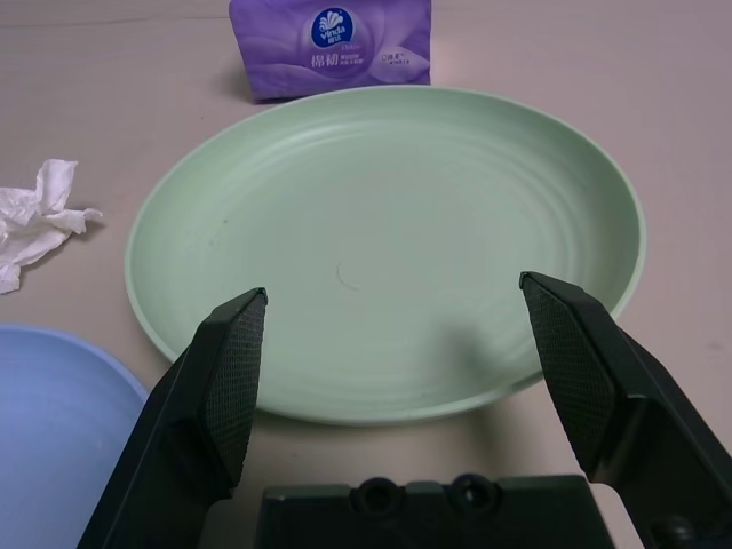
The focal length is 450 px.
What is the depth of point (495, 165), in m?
0.235
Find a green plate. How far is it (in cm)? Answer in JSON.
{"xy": [389, 245], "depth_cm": 20.4}
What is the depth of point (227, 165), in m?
0.224
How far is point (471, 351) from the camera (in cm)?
15.8
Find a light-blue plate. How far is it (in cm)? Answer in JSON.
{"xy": [52, 424], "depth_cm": 14.7}
